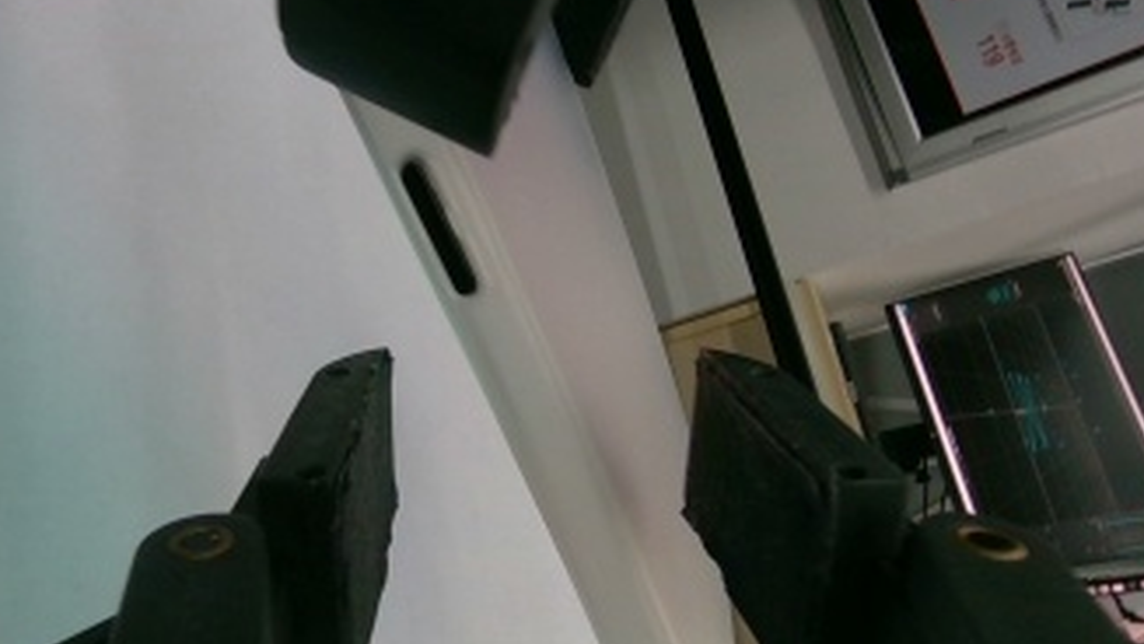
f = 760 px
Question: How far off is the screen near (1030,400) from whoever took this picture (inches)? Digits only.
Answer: 59.3

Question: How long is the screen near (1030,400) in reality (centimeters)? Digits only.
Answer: 58.5

